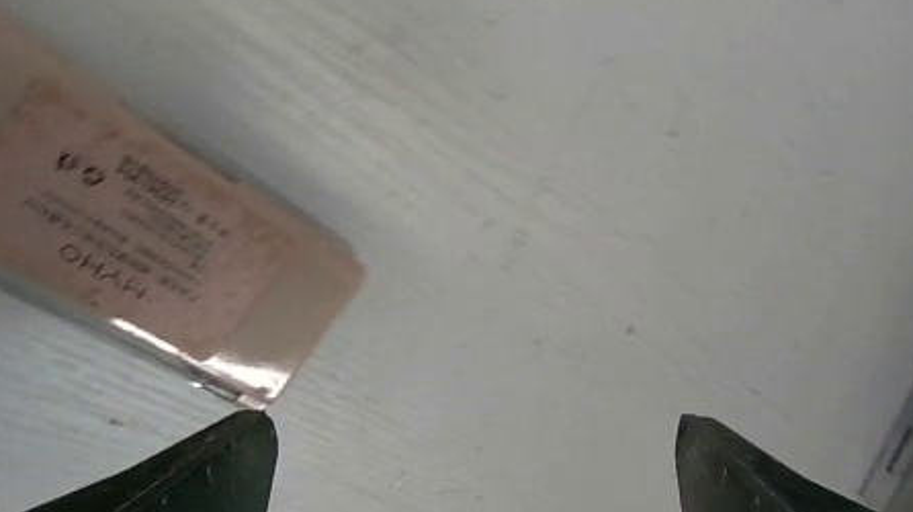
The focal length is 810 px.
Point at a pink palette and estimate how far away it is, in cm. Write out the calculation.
Pixel: (87, 220)
Edge pixels: (20, 292), (141, 116)
Apparent size = sqrt((141 - 20)^2 + (292 - 116)^2) = 214 px
Physical size ≈ 4.5 cm
Depth = focal length * physical size / apparent size = 810 * 4.5 / 214 = 17.0 cm
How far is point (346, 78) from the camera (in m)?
0.187
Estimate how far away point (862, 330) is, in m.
0.318
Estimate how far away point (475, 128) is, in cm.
20.7
